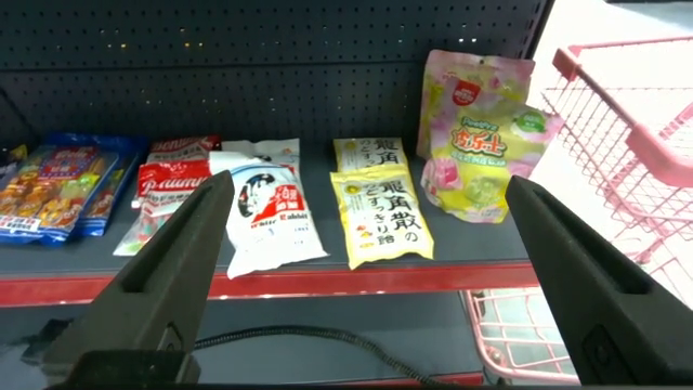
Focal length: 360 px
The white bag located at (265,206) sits 51 centimetres from the camera.
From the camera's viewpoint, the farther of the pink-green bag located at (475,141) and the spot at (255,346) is the spot at (255,346).
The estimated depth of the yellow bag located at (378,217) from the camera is 54 centimetres.
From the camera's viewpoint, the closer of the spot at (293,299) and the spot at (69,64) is the spot at (69,64).
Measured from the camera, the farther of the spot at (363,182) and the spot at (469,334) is the spot at (469,334).
